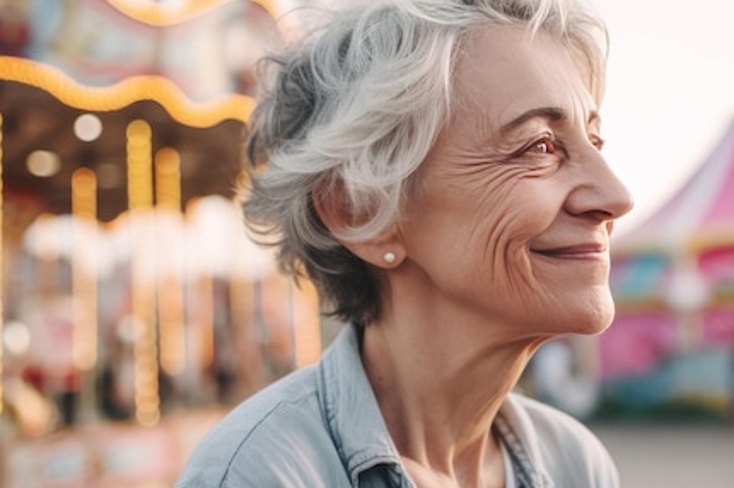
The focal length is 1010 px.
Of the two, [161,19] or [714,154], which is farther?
[714,154]

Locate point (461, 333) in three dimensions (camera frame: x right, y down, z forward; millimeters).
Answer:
(131, 124, 1396)

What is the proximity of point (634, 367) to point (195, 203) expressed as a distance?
815cm

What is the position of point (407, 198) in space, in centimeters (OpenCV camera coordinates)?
(5, -6, 137)

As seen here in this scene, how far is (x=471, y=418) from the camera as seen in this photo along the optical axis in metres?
1.45

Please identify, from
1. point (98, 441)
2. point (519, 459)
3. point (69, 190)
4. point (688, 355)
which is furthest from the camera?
point (688, 355)

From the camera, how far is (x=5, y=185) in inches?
456

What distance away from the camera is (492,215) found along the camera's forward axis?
132 cm

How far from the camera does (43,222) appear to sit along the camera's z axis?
12.7m

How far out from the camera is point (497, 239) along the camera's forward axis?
4.34 feet

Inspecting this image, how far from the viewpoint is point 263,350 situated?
1584 cm

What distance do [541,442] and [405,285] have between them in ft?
1.17

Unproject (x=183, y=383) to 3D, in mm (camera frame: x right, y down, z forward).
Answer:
(-2440, 1852, 13590)

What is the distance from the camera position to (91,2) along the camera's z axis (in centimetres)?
800

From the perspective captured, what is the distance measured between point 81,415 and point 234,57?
3.64m

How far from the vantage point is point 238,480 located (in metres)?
1.18

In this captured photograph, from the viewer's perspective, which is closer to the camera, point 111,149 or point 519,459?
point 519,459

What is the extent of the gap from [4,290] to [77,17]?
4.85 m

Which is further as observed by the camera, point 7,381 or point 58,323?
point 58,323

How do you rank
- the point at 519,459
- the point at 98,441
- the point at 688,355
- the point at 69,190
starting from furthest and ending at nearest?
the point at 688,355 > the point at 69,190 > the point at 98,441 > the point at 519,459

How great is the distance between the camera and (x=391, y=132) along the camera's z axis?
135 centimetres

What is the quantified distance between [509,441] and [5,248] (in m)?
10.8

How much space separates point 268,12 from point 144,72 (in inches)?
54.7
